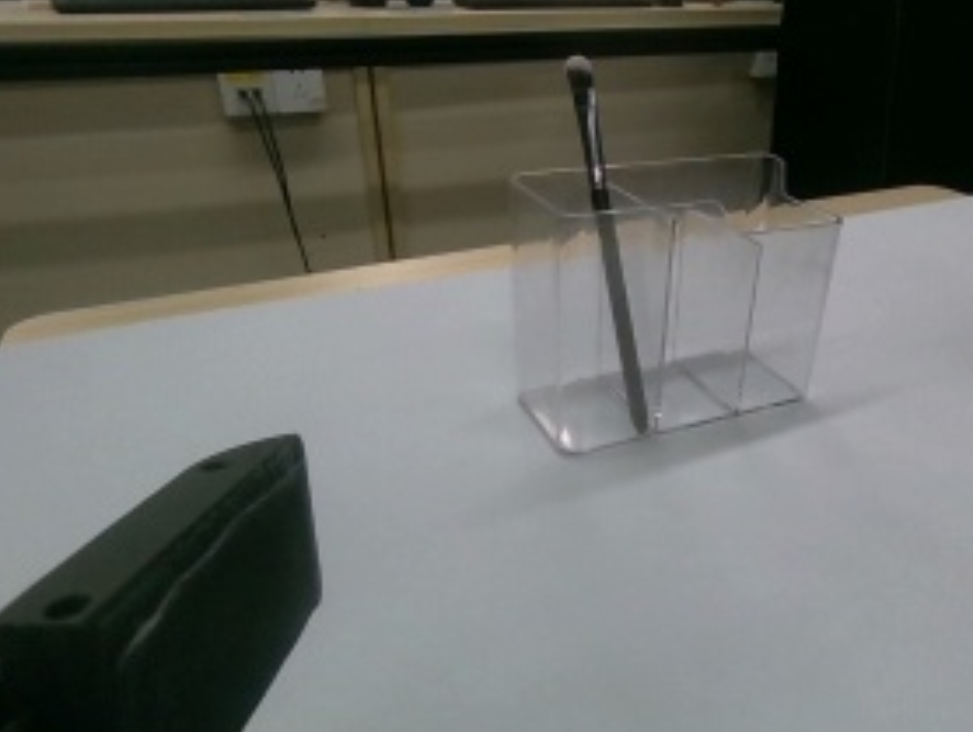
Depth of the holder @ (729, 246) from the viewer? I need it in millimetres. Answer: It's roughly 290mm from the lens.
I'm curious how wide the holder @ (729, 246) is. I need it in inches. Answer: About 5.1in, judging by the image.
